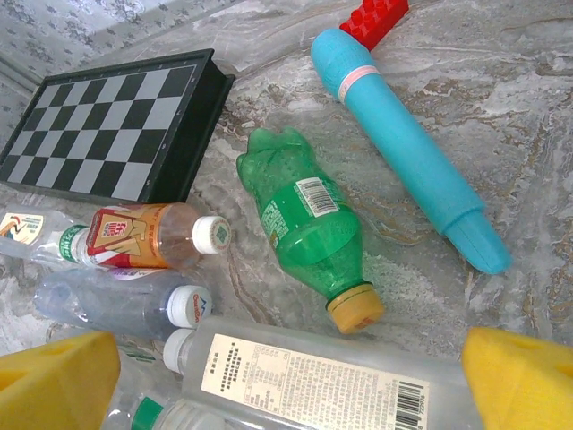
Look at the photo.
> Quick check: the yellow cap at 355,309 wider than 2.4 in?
no
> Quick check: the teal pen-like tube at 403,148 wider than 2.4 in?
no
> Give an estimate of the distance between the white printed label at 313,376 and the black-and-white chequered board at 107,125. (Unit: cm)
36.7 cm
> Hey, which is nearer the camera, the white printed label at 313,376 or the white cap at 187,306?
the white printed label
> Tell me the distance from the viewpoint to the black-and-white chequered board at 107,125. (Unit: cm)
40.3 cm
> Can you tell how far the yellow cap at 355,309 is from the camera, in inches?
7.7 in
